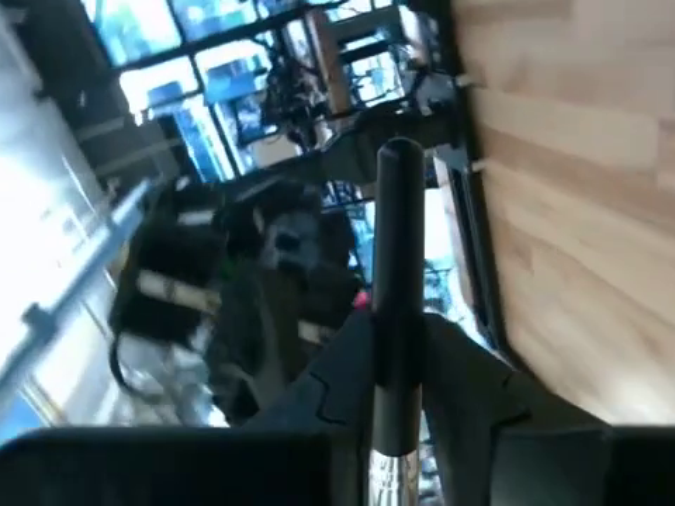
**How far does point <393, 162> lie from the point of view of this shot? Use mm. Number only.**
101

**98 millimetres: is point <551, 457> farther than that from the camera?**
no

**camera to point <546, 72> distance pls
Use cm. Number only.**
38

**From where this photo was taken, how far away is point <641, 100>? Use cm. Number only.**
29

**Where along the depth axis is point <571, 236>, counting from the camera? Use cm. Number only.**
43

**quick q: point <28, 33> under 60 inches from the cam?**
no

